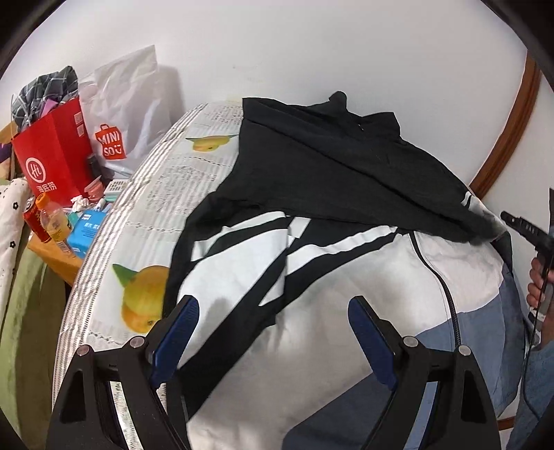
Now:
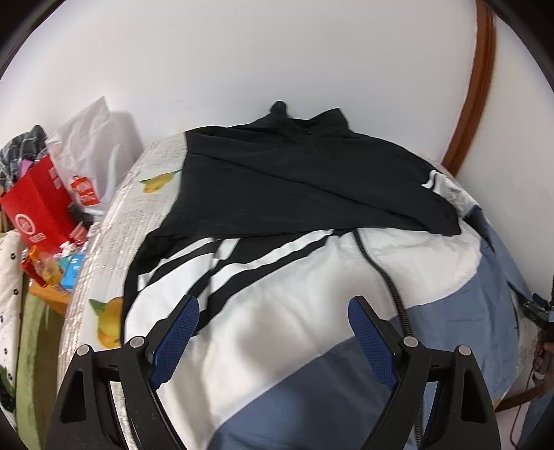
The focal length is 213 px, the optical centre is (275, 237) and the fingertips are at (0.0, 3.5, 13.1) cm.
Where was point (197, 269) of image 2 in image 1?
[276, 244]
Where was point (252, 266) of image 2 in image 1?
[330, 250]
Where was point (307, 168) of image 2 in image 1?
[369, 163]
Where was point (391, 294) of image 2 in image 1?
[446, 298]
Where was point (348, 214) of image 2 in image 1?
[409, 215]
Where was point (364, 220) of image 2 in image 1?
[423, 224]
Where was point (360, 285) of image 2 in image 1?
[424, 287]
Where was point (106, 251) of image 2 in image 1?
[142, 207]
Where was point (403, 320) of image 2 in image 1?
[455, 324]
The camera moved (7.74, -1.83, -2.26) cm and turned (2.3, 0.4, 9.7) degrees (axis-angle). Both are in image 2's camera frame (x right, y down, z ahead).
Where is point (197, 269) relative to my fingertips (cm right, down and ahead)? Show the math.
Match in image 1: (276, 244)
Lens distortion: small
Corrected for the turn = (276, 244) rotated by (-2.3, -0.4, -9.7) degrees = (276, 252)
Shift in x = 276 − 197 = 79 px
Pixels from centre = 276 − 275 = 1 px
Depth = (focal length × move right − pixels from centre × move ahead) ÷ shift = (213 × 7.74 − 1 × (-2.26)) ÷ 79 = (1648.62 − (-2.26)) ÷ 79 = 1650.88 ÷ 79 = 20.9 cm
Right of the camera ≈ -8.0 cm
Down from the camera ≈ 3.2 cm
From the fingertips = (right, down, depth) − fingertips = (-8.0, 3.2, 20.9) − (0.0, 3.5, 13.1) = (-8.0, -0.3, 7.8) cm
Would closing now pinch that exact spot? no
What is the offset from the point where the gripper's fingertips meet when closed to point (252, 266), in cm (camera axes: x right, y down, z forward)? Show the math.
Match in image 1: (330, 250)
Lens distortion: small
Corrected for the turn = (330, 250) rotated by (-2.3, -0.4, -9.7) degrees = (331, 249)
Shift in x = 331 − 252 = 79 px
Pixels from centre = 331 − 275 = 56 px
Depth = (focal length × move right − pixels from centre × move ahead) ÷ shift = (213 × 7.74 − 56 × (-2.26)) ÷ 79 = (1648.62 − (-126.56)) ÷ 79 = 1775.18 ÷ 79 = 22.5 cm
Right of the camera = (x − centre x) × depth ÷ focal length = (252 − 275) × 22.5 ÷ 213 = -2.4 cm
Down from the camera = (y − centre y) × depth ÷ focal length = (266 − 237) × 22.5 ÷ 213 = 3.1 cm
From the fingertips = (right, down, depth) − fingertips = (-2.4, 3.1, 22.5) − (0.0, 3.5, 13.1) = (-2.4, -0.4, 9.4) cm
Would closing now pinch that exact spot? no
